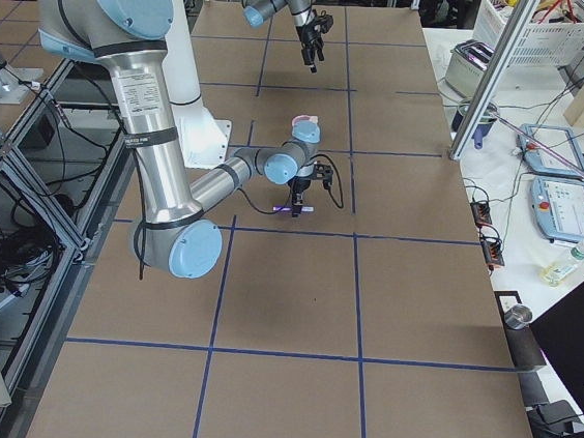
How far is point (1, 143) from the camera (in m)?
1.544
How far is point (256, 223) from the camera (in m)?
1.267
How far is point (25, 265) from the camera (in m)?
1.990
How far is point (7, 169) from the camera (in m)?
1.588
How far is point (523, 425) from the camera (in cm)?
91.9
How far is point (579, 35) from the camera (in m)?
1.873
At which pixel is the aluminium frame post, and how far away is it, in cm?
(519, 24), 102.8 cm
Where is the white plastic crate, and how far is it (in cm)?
(555, 29), 183.1 cm
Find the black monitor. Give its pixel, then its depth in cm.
(576, 337), 85.8 cm
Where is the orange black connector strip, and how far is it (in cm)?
(493, 249), 127.9 cm
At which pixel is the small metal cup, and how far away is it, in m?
(518, 317), 1.087 m
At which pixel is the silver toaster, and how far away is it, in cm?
(469, 60), 175.3 cm
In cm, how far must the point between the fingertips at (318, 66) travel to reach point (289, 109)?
20.3
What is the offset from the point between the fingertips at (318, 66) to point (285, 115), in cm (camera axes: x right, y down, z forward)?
-13.2, 17.2, 6.6
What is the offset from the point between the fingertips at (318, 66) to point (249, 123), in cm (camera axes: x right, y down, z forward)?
-28.0, 21.6, 3.5
